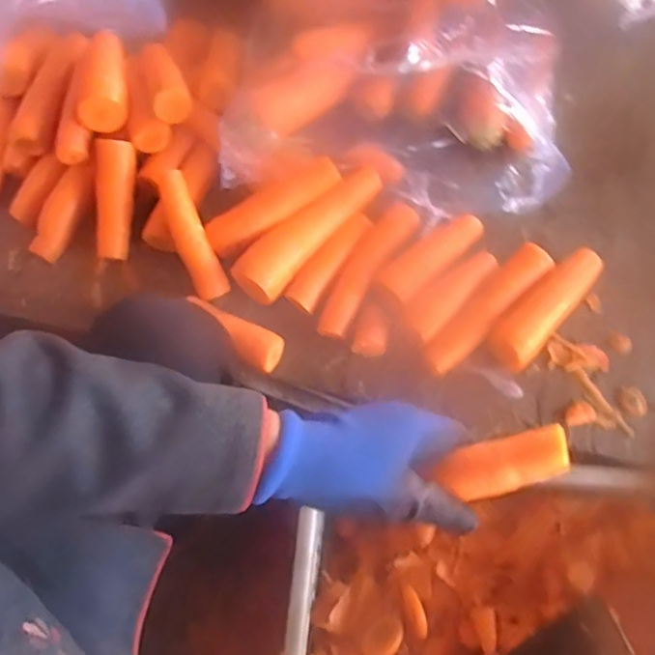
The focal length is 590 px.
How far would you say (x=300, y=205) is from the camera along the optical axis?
60.8 cm

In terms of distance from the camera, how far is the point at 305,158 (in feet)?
1.965

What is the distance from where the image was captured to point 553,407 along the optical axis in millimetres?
558

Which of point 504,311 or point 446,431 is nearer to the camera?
point 446,431

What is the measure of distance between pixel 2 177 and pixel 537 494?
665 mm

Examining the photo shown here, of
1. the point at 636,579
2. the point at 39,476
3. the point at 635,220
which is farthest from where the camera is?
the point at 635,220

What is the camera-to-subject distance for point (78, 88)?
25.14 inches

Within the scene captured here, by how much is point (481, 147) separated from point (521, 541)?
421mm

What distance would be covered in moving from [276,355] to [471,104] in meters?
0.355

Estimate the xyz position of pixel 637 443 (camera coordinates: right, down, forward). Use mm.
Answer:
(286, 108, 549)

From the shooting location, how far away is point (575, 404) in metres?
0.559

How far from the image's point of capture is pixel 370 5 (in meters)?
0.660

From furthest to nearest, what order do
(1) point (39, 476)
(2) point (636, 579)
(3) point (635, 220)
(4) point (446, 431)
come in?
(3) point (635, 220) > (2) point (636, 579) > (4) point (446, 431) > (1) point (39, 476)

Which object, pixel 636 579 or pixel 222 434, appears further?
pixel 636 579

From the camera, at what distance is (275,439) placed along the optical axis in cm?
34.6

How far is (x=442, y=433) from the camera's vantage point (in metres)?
0.378

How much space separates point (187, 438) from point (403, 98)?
1.622 feet

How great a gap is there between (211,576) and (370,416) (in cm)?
52.6

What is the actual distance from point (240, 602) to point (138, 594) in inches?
14.44

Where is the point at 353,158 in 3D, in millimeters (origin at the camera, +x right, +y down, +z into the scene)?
(28, -183, 643)

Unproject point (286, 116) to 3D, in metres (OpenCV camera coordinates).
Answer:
(-0.043, -0.223, 0.625)

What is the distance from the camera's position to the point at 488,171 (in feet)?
2.220

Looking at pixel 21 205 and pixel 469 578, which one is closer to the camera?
pixel 469 578
